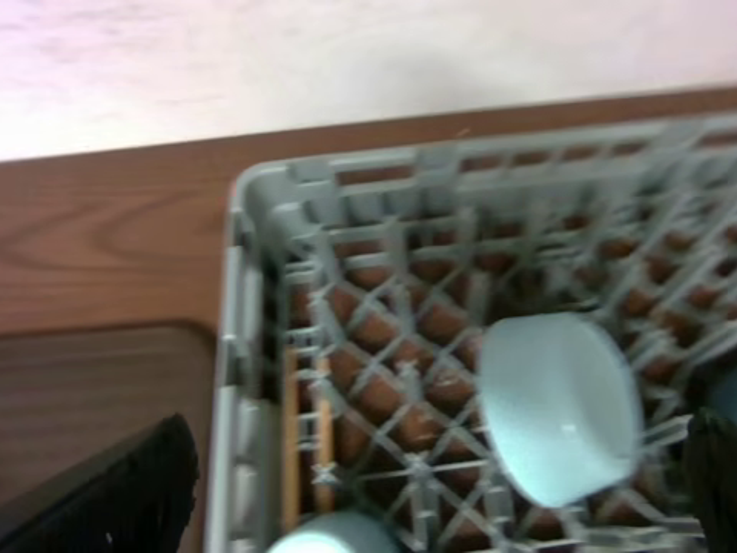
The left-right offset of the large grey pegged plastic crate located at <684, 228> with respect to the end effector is twenty-one centimetres to the right.
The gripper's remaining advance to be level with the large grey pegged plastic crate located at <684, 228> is thirty-three centimetres.
